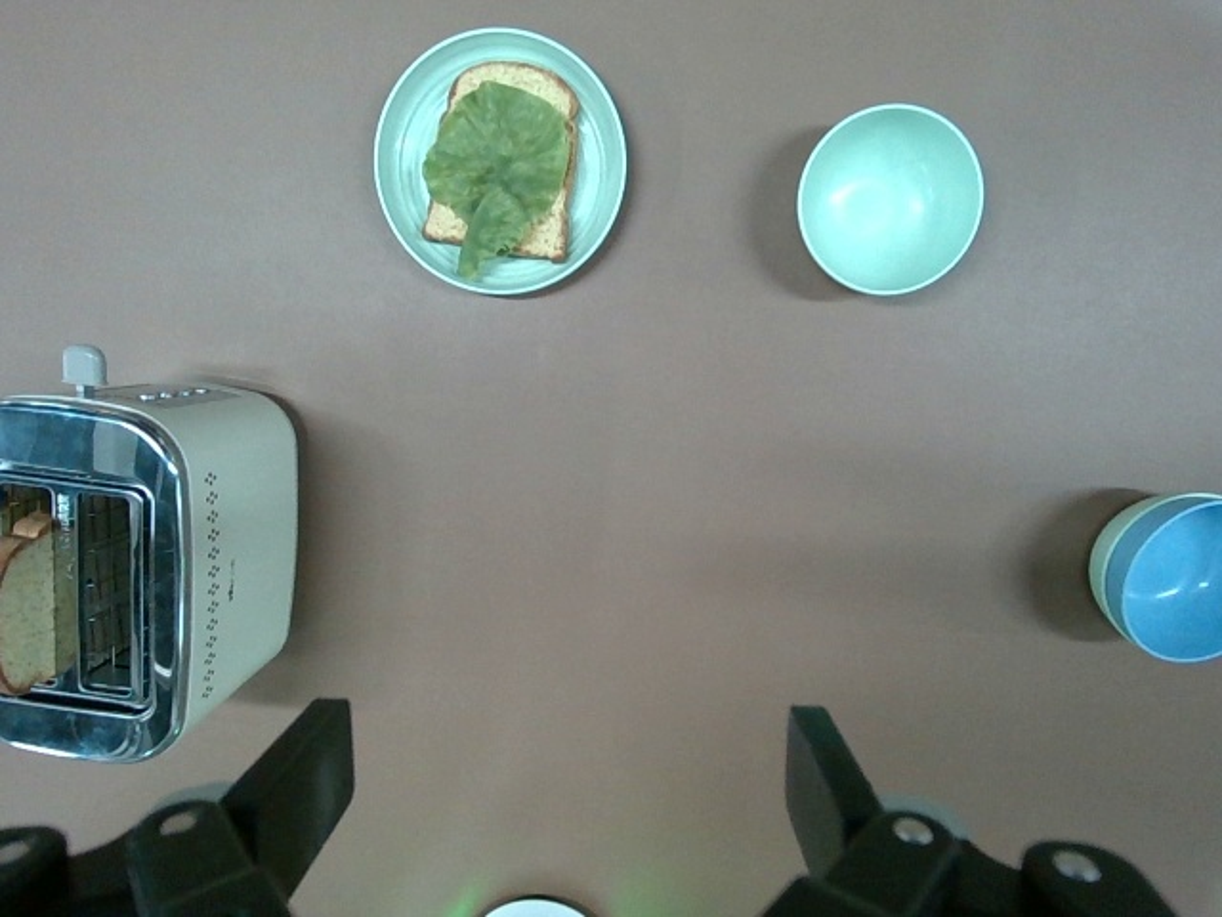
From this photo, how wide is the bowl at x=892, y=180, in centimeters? Maybe 13.5 cm.
